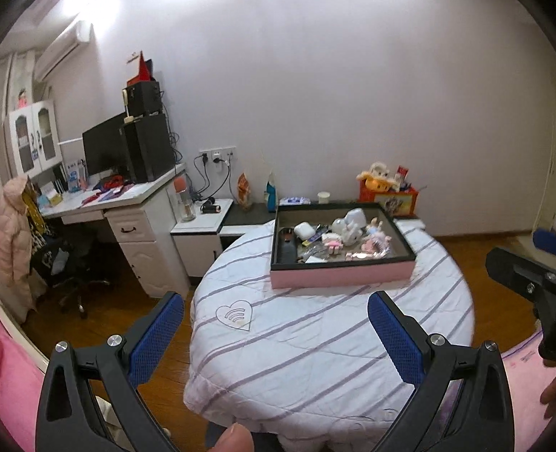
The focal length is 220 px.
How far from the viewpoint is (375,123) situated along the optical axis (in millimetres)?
1155

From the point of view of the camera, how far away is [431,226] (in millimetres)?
1472

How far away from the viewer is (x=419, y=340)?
0.064 meters

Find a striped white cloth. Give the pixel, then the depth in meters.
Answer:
(315,345), 0.294 meters

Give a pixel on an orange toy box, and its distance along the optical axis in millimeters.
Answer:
[387, 197], 1140 millimeters

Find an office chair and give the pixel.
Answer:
(74, 265)

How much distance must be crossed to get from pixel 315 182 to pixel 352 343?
3.919 feet

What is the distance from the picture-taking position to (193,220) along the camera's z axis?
1.245 metres

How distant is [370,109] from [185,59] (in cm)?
117.5

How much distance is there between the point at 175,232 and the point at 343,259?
3.334ft

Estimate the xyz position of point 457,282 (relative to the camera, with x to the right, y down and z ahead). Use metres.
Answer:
(0.381, 0.117, 0.344)

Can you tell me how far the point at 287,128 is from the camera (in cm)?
122.2

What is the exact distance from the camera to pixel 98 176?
134.8 cm

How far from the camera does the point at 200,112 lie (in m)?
1.185

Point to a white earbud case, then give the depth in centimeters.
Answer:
(303,230), 50.3 centimeters

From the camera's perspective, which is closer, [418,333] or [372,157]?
[418,333]

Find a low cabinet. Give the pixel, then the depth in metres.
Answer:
(204, 233), 1.156 metres

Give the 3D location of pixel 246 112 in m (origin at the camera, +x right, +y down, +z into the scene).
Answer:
(-0.185, -0.671, 1.184)

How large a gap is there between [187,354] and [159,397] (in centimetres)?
28.9

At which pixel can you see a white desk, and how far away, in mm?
(110, 207), 932 mm

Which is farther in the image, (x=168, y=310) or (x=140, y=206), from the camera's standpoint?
(x=140, y=206)

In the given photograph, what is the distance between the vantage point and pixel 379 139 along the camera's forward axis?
120.2cm

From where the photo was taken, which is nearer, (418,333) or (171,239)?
(418,333)
